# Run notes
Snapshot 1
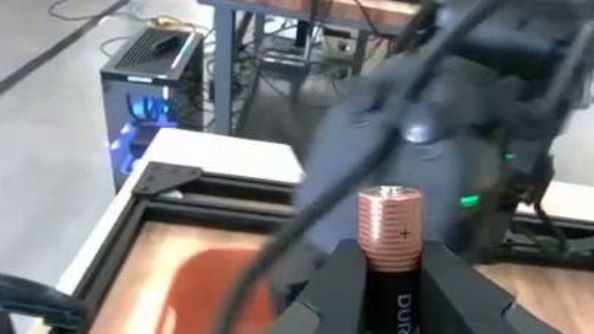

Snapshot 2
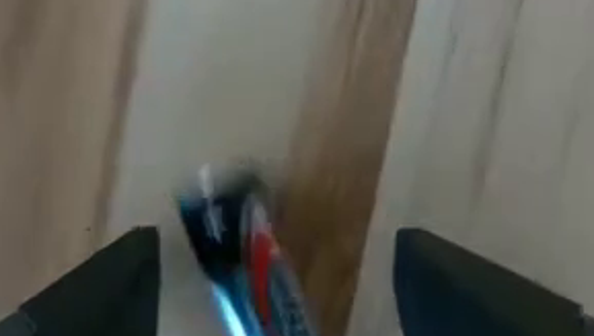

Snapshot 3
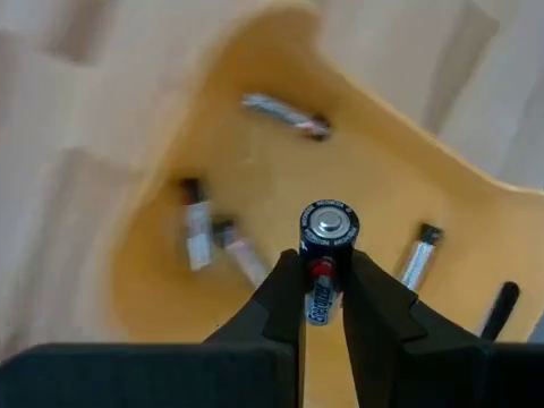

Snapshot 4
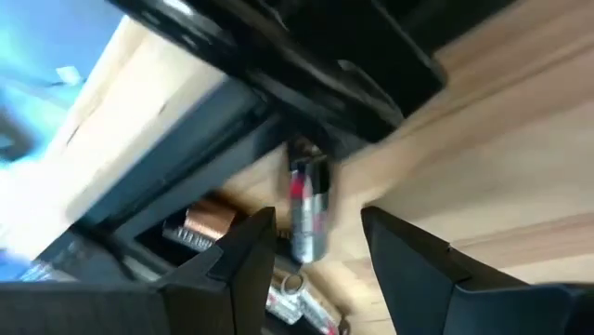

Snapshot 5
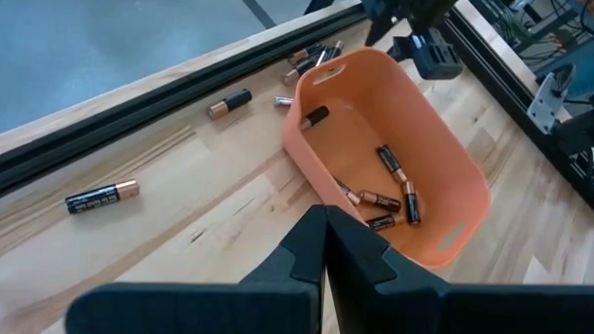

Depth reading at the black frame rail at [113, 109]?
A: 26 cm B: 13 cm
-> A
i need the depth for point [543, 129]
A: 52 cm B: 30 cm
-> A
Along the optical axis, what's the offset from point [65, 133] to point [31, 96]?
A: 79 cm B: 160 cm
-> A
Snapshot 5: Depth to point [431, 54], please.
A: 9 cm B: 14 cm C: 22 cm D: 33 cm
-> D
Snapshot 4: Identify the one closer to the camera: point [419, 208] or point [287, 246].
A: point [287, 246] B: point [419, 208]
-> B
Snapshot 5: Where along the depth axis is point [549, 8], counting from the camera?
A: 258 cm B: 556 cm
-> A
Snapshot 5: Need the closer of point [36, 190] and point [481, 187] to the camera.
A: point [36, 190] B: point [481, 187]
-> A
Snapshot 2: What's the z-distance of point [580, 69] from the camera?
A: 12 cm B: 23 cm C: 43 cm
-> A
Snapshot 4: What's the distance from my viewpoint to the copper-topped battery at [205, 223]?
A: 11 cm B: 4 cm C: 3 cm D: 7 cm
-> A
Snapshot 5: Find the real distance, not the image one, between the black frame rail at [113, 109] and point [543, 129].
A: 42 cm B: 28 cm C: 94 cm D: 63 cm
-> D
